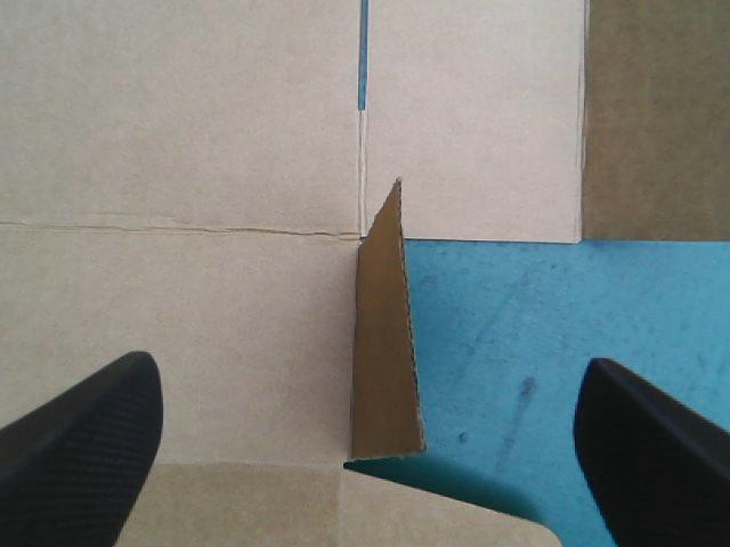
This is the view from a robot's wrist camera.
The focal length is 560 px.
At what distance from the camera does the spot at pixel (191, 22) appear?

Roughly 0.272 m.

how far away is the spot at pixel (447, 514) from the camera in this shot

Roughly 0.262 m.

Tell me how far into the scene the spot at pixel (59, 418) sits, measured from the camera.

Roughly 0.089 m.

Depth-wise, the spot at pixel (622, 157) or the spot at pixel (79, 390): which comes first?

The spot at pixel (79, 390).

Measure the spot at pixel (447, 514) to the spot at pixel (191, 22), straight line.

Roughly 0.262 m.

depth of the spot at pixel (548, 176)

Roughly 0.267 m.

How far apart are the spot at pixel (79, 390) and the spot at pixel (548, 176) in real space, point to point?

Roughly 0.224 m.

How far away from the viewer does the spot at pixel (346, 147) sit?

Roughly 0.269 m.

